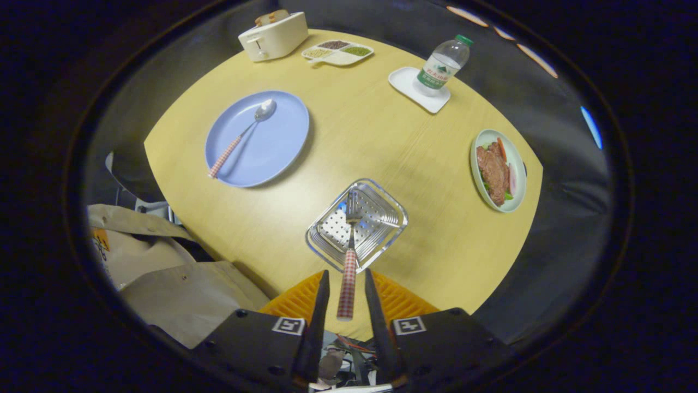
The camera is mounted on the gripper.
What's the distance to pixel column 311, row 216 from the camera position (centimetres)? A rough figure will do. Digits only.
29
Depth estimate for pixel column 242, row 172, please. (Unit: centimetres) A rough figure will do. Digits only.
27
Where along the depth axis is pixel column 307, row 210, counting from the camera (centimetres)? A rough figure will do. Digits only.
29
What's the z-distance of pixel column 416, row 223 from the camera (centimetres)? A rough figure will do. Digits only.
30
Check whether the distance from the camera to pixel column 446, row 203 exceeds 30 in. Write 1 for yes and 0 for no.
0
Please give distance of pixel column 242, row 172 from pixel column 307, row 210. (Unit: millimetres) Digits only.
148
